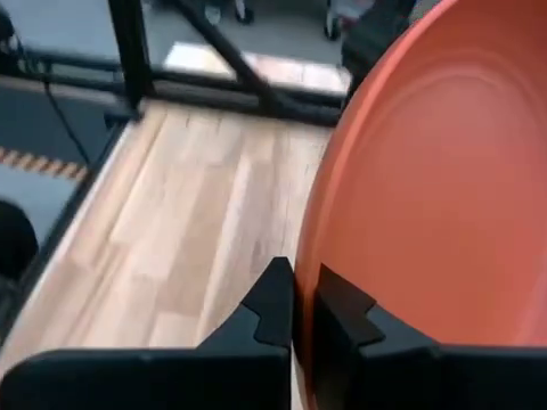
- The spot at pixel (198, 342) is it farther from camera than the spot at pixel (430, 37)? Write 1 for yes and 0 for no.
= 1
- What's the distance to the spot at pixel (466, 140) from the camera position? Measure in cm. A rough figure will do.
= 14
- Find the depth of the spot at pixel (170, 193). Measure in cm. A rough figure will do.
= 49
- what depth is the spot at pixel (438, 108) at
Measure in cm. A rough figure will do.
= 13
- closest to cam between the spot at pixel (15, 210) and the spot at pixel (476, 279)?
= spot at pixel (476, 279)
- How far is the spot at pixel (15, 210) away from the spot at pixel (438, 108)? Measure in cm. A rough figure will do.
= 86
